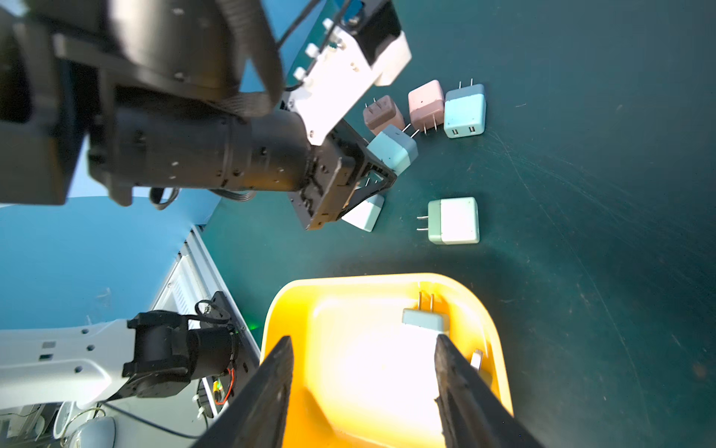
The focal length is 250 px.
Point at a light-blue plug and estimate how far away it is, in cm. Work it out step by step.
Pixel: (466, 106)
Opposite edges: (445, 111), (485, 111)
Span in pixels = 485 - 445 = 40 px
Actual span ≈ 4.2 cm
Distance from the camera = focal length × actual span / span in pixels = 250 × 4.2 / 40 = 26.2 cm
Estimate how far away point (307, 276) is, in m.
0.37
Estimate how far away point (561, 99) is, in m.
0.25
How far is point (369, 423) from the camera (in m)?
0.26
